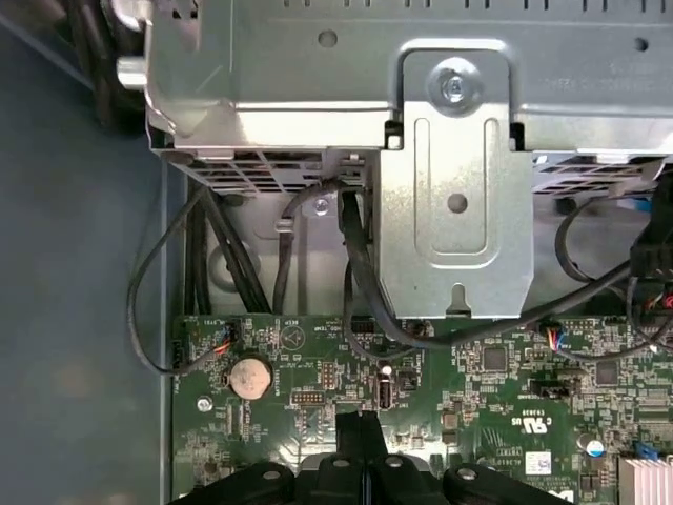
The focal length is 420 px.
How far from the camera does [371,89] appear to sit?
0.427 ft

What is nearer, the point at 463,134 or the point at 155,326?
the point at 463,134

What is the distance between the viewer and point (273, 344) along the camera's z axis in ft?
0.687

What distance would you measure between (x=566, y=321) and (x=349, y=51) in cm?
17.0

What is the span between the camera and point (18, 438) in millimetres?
110

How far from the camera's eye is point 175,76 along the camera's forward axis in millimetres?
83

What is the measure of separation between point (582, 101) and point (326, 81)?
0.266 ft

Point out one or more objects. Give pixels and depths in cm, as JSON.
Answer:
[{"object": "metal drive cage", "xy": [452, 210], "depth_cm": 13.0}, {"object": "green motherboard", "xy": [473, 404], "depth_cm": 21.0}]

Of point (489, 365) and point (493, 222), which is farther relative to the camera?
point (489, 365)

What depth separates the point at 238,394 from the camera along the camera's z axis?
20.3 centimetres

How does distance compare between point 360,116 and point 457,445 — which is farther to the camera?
point 457,445

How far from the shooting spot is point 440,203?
0.129 meters

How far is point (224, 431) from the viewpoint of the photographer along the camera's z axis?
0.208m

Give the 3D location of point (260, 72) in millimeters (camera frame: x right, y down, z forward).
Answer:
(-23, -57, 129)

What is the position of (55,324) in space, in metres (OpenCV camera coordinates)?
(-0.085, 0.020, 0.125)

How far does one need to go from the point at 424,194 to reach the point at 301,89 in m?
0.050

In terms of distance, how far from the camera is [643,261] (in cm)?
16.3

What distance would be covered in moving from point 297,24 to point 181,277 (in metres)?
0.142
